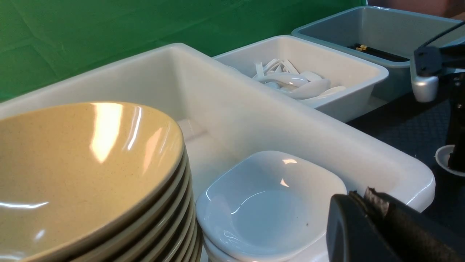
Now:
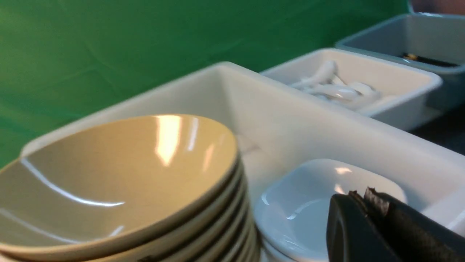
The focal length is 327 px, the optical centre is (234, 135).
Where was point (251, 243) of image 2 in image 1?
[191, 243]
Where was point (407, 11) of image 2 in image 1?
[363, 4]
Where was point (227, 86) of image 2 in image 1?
[179, 69]
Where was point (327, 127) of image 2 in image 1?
[277, 118]
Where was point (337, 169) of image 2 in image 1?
[284, 161]
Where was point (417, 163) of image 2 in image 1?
[359, 160]
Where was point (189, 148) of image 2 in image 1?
[130, 140]
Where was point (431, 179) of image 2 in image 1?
[371, 176]
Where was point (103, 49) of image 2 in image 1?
[38, 22]
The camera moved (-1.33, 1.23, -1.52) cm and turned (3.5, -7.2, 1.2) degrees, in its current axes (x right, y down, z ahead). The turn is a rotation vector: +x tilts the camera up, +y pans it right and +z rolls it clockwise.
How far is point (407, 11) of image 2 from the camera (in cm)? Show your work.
In image 1: (363, 4)
Lens distortion: small
Corrected for the turn = (363, 4) rotated by (-3.5, 7.2, -1.2) degrees = (407, 17)
Disparity in y = 17 - 11 = 6 px, too small to triangulate
Estimated depth ≈ 79.3 cm
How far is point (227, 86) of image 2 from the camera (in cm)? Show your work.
In image 1: (179, 69)
Lens distortion: small
Corrected for the turn = (179, 69) rotated by (-3.5, 7.2, -1.2) degrees = (220, 91)
Disparity in x = 220 - 227 = -7 px, too small to triangulate
Estimated depth ≈ 63.9 cm
